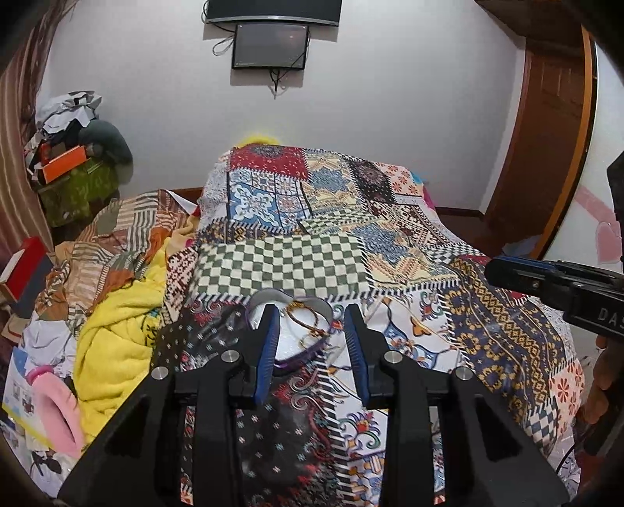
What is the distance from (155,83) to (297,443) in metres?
1.621

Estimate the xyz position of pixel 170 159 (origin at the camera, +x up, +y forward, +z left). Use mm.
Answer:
(574, 1224, 891)

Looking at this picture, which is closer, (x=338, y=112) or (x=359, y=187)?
(x=359, y=187)

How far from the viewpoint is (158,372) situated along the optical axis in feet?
0.205

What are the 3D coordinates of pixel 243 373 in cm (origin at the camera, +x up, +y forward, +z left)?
(-4.1, 7.2, 2.4)

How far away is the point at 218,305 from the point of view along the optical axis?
0.275 meters

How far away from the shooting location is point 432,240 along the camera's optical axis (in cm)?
61.1

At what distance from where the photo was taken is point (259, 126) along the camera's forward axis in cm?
125.3

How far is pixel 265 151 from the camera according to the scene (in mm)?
688

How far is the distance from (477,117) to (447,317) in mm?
1955

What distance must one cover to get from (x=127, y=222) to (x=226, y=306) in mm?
745

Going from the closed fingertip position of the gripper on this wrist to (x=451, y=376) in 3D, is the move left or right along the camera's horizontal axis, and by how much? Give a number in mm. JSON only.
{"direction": "right", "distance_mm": 48}

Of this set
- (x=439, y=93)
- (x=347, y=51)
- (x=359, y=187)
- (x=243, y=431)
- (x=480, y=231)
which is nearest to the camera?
(x=243, y=431)

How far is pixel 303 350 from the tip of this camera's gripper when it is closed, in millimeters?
112

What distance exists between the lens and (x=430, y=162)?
5.269 feet

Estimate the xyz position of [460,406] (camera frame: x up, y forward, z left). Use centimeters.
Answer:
(-4.6, 5.0, -4.3)

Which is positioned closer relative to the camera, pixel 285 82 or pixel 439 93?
pixel 285 82

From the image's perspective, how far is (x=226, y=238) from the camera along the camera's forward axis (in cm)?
47.0

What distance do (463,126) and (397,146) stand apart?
64.3cm

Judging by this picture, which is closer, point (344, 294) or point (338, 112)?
point (344, 294)

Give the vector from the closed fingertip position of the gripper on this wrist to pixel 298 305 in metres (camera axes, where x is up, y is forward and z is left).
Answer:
(-0.030, 0.153, 0.018)

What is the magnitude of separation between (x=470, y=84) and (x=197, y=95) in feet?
6.213

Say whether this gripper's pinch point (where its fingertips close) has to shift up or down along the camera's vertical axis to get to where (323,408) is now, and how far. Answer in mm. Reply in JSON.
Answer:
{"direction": "down", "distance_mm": 116}

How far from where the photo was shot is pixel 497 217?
5.637 feet

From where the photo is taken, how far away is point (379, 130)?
139.5 cm

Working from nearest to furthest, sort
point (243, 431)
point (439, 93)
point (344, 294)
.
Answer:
point (243, 431)
point (344, 294)
point (439, 93)

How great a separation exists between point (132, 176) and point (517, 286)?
1.797 meters
